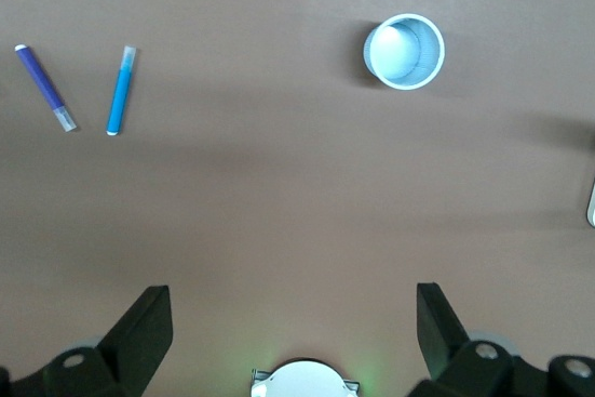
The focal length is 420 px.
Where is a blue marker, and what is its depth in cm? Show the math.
Position in the image: (129, 55)
Endpoints: (112, 134), (130, 46)
Size in pixels = √((130 - 112)² + (134 - 46)²) = 90 px
Real size ≈ 13.0 cm
Depth = focal length × real size / size in pixels = 420 × 13.0 / 90 = 60.7 cm
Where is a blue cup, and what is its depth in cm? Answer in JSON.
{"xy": [404, 48], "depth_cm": 59.0}
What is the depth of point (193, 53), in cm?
59.0
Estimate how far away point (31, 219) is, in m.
0.647
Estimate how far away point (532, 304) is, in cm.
69.4
